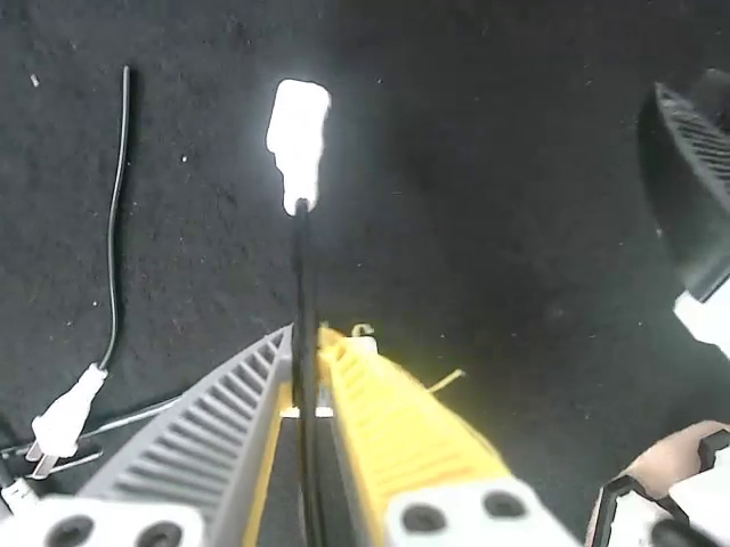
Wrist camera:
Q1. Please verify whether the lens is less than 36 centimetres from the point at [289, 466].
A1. yes

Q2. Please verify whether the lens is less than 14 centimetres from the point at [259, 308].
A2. no

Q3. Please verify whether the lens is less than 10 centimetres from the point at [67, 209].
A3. no

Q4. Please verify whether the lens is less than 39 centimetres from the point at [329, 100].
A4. yes

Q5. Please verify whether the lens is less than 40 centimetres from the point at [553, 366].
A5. yes

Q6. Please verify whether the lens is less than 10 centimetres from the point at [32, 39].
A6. no

